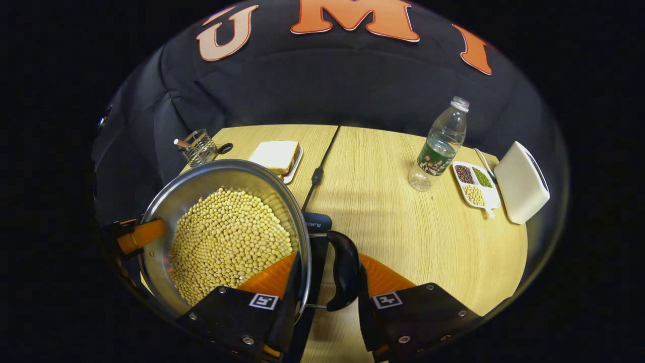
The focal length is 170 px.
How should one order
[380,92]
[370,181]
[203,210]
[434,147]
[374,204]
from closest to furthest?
[203,210] < [434,147] < [374,204] < [370,181] < [380,92]

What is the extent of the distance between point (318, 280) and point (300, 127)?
497 mm

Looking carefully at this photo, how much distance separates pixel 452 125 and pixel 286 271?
0.299 meters

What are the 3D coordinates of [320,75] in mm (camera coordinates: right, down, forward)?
(-9, -386, 398)

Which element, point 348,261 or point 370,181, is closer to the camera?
point 348,261

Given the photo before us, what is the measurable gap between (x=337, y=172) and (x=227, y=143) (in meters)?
0.404

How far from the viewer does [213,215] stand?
193 mm

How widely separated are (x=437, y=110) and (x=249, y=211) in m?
0.604

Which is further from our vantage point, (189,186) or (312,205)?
(312,205)

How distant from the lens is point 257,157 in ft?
1.179

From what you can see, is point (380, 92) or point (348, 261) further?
point (380, 92)

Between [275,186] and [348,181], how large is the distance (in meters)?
0.206

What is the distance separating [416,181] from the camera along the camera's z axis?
0.964ft

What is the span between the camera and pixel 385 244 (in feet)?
0.788

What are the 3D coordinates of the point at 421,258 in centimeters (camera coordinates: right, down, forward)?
(16.8, 14.4, 21.1)

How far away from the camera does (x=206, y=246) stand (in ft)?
0.537

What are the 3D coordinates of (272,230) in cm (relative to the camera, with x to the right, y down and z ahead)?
(-6.2, 6.4, 18.4)

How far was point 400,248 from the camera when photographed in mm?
231

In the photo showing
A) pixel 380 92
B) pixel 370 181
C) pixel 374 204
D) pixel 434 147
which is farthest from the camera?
pixel 380 92

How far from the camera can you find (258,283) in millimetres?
82

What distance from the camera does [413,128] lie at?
482 millimetres

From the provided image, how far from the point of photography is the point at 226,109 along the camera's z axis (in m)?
0.562

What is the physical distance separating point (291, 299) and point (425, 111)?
0.605 m
